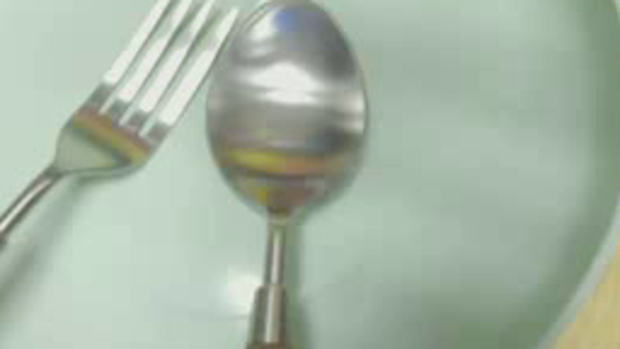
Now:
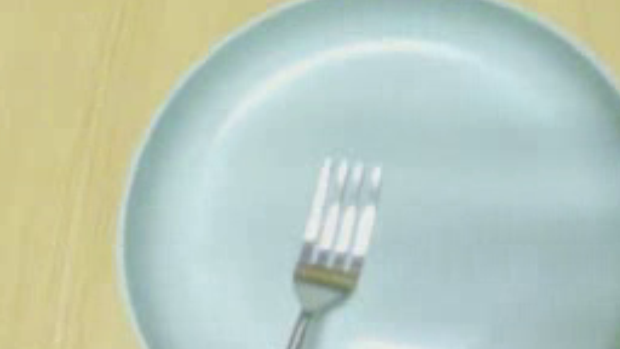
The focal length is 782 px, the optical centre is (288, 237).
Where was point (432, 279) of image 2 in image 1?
[259, 176]
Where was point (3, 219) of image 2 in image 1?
out of view
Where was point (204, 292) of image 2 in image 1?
out of view
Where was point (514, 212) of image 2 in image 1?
[405, 120]
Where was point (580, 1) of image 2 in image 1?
out of view
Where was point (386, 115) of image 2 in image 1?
out of view
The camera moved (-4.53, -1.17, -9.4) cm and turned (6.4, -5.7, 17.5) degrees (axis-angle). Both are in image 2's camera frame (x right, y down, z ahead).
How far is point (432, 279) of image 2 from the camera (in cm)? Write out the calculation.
In image 1: (259, 176)
Lens distortion: too large to triangulate
Depth ≈ 28.8 cm
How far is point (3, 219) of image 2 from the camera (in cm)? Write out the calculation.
In image 1: out of view, so can't triangulate
Depth ≈ 34.4 cm
